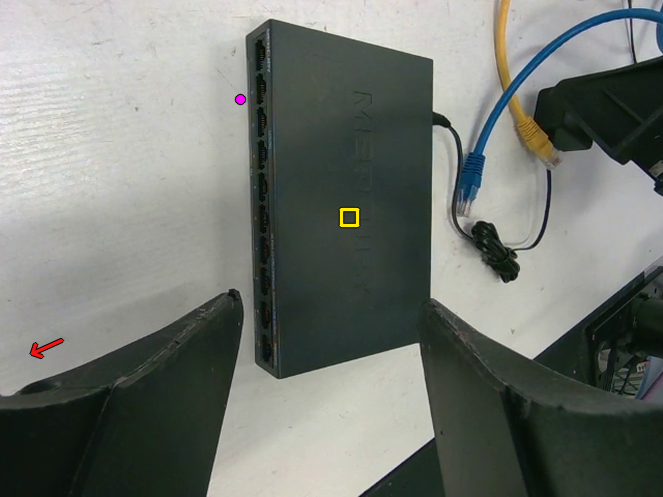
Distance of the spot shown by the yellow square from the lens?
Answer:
222 millimeters
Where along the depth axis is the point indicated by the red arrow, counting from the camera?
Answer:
172 millimeters
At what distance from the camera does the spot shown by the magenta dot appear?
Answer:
211 millimeters
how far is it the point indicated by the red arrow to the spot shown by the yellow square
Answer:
144 millimeters
